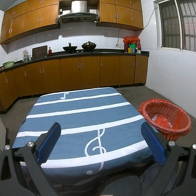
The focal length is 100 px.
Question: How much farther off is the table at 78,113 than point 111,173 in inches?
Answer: 7.8 inches

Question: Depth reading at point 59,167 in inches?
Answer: 8.0 inches

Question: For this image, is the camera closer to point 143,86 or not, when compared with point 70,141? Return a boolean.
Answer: false

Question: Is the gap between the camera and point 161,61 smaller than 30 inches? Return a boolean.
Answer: false

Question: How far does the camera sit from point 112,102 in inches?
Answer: 20.6 inches

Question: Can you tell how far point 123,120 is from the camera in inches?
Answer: 15.2 inches

